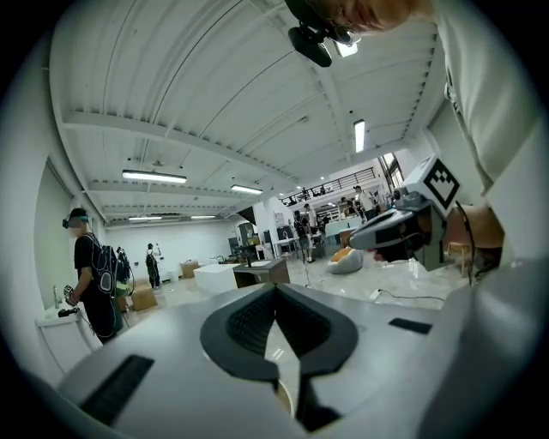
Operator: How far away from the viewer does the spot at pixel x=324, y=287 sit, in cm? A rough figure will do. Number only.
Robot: 221
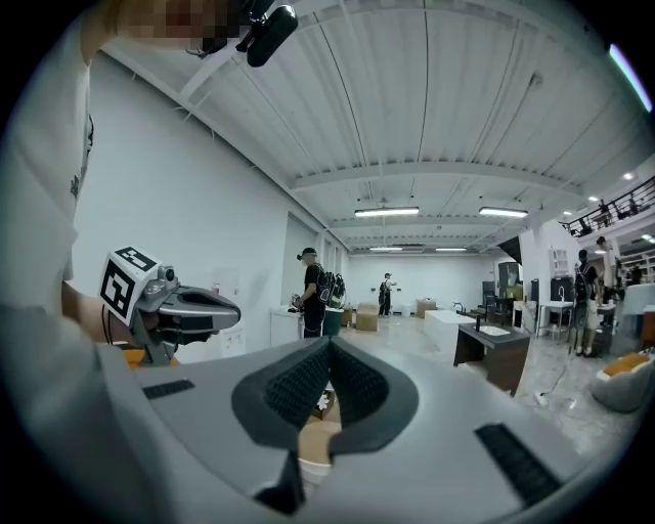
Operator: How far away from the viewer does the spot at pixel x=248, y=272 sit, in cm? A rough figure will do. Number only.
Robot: 191
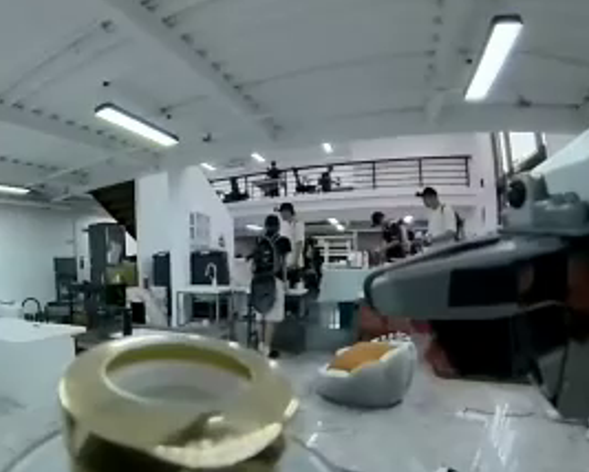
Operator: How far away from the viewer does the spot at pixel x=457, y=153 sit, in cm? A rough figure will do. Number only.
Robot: 940
